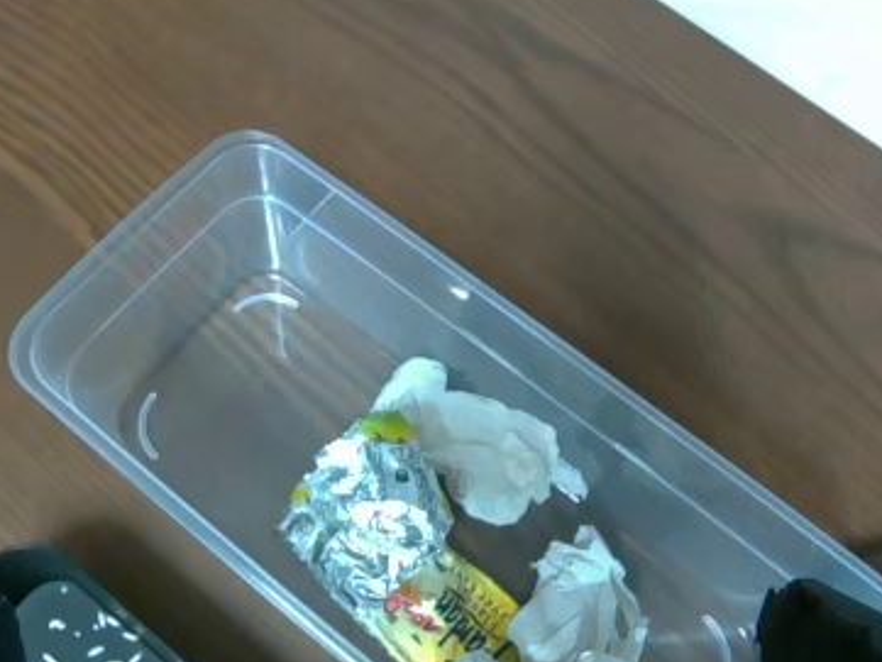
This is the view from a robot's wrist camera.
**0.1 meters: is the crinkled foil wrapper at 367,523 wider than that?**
No.

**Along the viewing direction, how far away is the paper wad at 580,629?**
About 0.32 meters.

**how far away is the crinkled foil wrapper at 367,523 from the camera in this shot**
About 0.32 meters.

